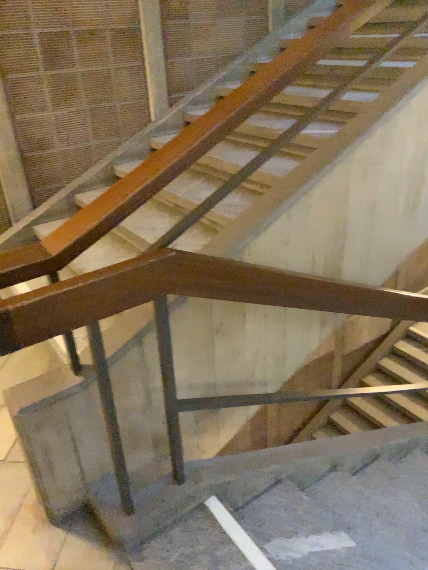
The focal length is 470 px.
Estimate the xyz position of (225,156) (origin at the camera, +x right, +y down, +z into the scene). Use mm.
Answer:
(75, -760, 2922)

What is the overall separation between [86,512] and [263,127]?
94.3 inches

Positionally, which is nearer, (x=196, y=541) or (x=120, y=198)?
(x=120, y=198)

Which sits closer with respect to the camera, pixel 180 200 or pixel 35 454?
pixel 35 454

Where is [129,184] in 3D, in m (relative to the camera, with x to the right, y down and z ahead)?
(-0.24, -0.27, 1.34)

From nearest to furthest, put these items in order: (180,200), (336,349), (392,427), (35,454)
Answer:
(35,454) < (336,349) < (392,427) < (180,200)

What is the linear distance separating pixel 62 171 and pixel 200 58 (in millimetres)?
1444

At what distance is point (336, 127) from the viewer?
2.63 meters

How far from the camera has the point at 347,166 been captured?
180 centimetres

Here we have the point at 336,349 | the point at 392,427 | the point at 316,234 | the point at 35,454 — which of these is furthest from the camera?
the point at 392,427

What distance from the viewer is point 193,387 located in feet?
5.63

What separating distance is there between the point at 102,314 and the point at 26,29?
2.66 metres

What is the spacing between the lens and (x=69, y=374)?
1477 millimetres

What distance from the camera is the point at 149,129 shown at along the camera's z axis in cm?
346

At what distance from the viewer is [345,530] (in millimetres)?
1779

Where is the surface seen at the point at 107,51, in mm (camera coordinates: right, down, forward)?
(-753, -1617, 3357)

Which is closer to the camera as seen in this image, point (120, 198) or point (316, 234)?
point (120, 198)

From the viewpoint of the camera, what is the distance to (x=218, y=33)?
12.6ft

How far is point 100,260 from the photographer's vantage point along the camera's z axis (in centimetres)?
279

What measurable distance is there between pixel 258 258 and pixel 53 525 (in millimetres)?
1135

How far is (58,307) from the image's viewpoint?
1091mm

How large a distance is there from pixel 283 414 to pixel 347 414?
38 centimetres

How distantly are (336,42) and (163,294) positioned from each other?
106cm
